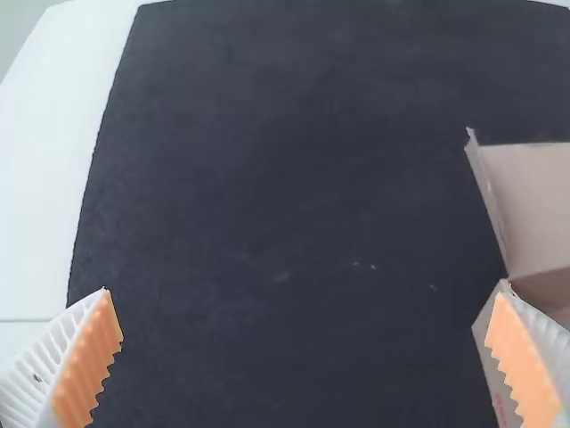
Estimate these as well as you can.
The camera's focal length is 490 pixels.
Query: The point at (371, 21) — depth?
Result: 76.2 cm.
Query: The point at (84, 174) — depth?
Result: 54.8 cm.
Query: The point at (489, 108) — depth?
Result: 62.1 cm.
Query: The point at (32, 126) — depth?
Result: 61.5 cm.
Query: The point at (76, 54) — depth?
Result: 73.1 cm.
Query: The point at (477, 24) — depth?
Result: 78.3 cm.
